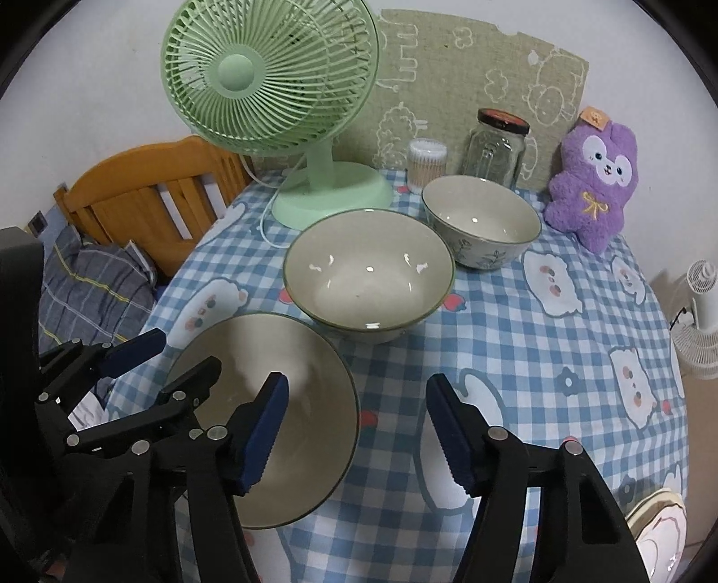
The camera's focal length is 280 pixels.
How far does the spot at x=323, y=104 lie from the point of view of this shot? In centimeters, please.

Around 18.1 centimeters.

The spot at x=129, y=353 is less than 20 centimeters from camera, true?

Yes.

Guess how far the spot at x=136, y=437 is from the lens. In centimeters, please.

Around 7.8 centimeters.

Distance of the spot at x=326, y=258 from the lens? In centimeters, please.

Around 23.4 centimeters.

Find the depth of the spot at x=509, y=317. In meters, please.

Around 0.243 meters.

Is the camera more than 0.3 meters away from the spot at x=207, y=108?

No.

